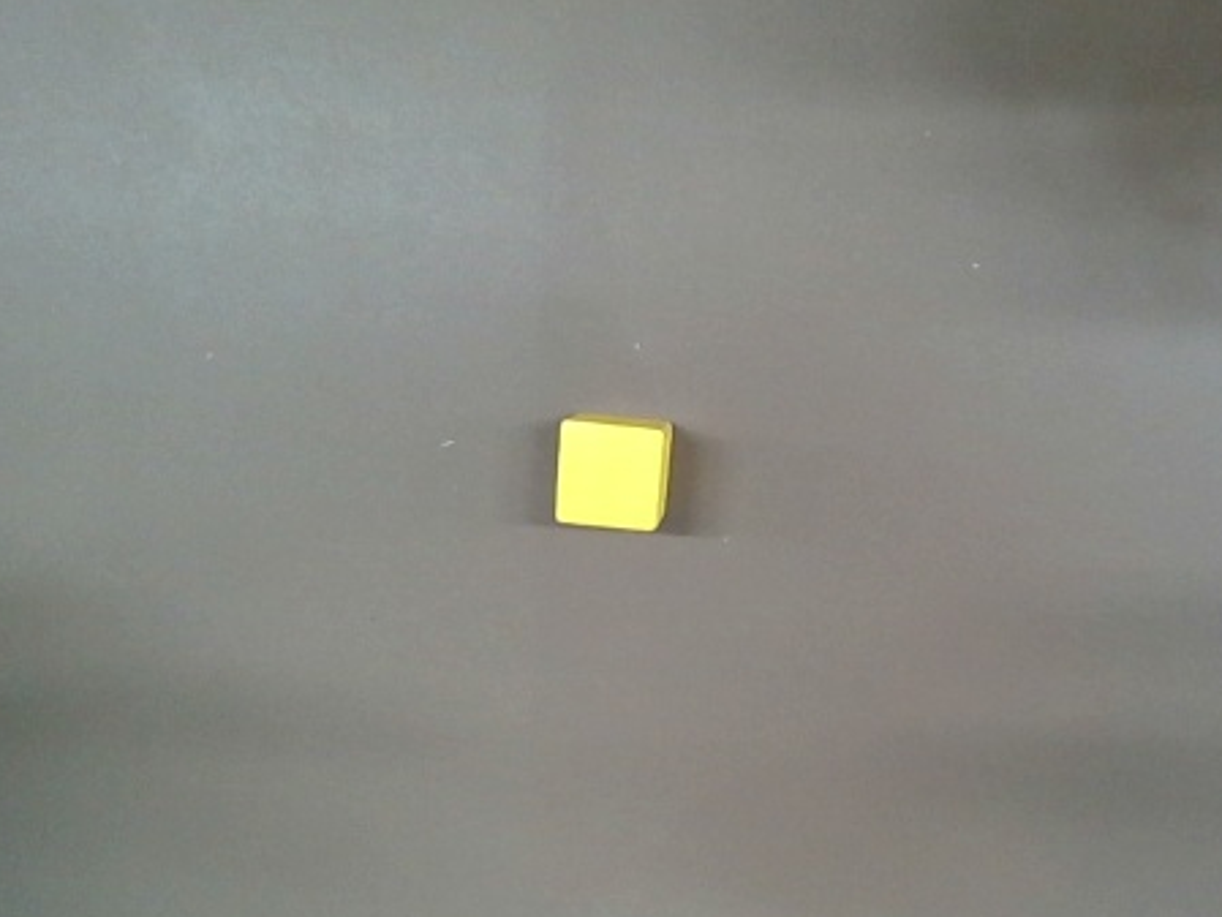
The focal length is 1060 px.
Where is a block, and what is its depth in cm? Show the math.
Position in the image: (611, 472)
Edge pixels: (557, 468), (671, 477)
Span in the image = sqrt((671 - 557)**2 + (477 - 468)**2) = 114 px
Physical span ~ 5.4 cm
Distance = focal length * physical span / span in the image = 1060 * 5.4 / 114 = 50.2 cm
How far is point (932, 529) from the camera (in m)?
0.556
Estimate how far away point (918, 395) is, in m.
0.539
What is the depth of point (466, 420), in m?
0.548
